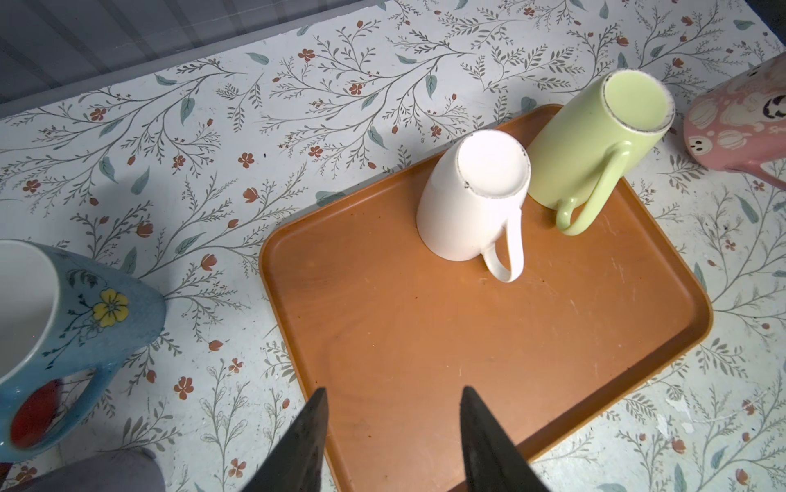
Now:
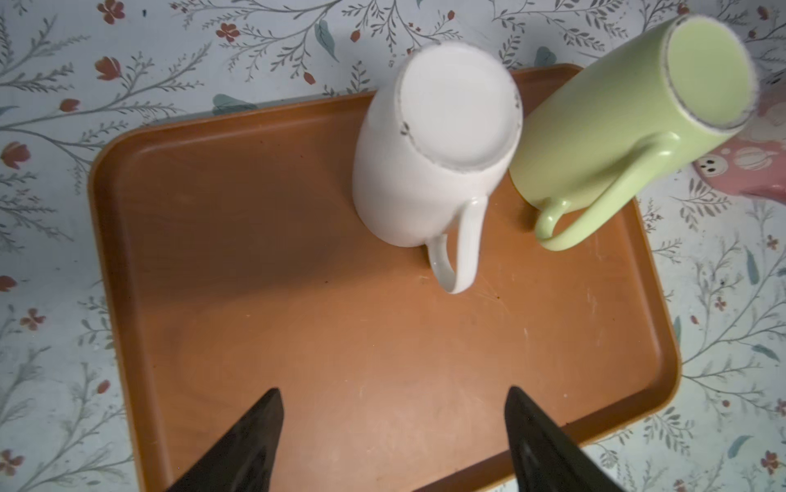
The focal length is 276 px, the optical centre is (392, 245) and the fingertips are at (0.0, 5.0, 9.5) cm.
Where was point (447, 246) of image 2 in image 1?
[497, 251]
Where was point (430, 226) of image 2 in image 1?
[487, 239]
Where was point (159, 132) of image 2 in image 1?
[292, 225]
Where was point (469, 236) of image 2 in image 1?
[514, 239]
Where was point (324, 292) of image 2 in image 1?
[417, 306]
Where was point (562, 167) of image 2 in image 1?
[563, 176]
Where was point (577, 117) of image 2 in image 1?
[563, 144]
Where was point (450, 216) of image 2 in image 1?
[500, 229]
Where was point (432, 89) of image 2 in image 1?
[475, 159]
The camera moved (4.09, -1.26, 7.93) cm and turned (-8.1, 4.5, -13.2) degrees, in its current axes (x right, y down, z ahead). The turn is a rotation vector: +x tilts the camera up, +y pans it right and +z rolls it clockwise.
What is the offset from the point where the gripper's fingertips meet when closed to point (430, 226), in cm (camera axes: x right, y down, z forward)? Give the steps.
Match in image 1: (487, 239)
Lens distortion: small
Corrected for the turn = (487, 239) rotated by (8.1, -4.5, 13.2) degrees = (467, 220)
Disparity in x = 467 - 430 = 37 px
Pixels from centre = 467 - 392 = 75 px
Depth = (focal length * move right - pixels from centre * move ahead) / disparity = (276 * 4.09 - 75 * 7.93) / 37 = (1128.84 - 594.75) / 37 = 534.09 / 37 = 14.4 cm
Right of the camera = (x - centre x) * depth / focal length = (430 - 392) * 14.4 / 276 = 2.0 cm
Down from the camera = (y - centre y) * depth / focal length = (226 - 245) * 14.4 / 276 = -1.0 cm
Offset = (right, down, depth) - fingertips = (2.0, -1.0, 14.4) - (0.0, 5.0, 9.5) = (2.0, -6.0, 4.9) cm
If I closed now, would that point be between the fingertips? no
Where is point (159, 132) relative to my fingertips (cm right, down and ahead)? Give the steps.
Match in image 1: (292, 225)
Lens distortion: small
Corrected for the turn = (292, 225) rotated by (8.1, -4.5, 13.2) degrees = (276, 158)
Disparity in x = 276 - 159 = 117 px
Pixels from centre = 276 - 392 = -116 px
Depth = (focal length * move right - pixels from centre * move ahead) / disparity = (276 * 4.09 - (-116) * 7.93) / 117 = (1128.84 - (-919.88)) / 117 = 2048.72 / 117 = 17.5 cm
Right of the camera ~ -14.9 cm
Down from the camera ~ -6.7 cm
Offset = (right, down, depth) - fingertips = (-14.9, -6.7, 17.5) - (0.0, 5.0, 9.5) = (-14.9, -11.7, 8.0) cm
If I closed now, would that point be between the fingertips? no
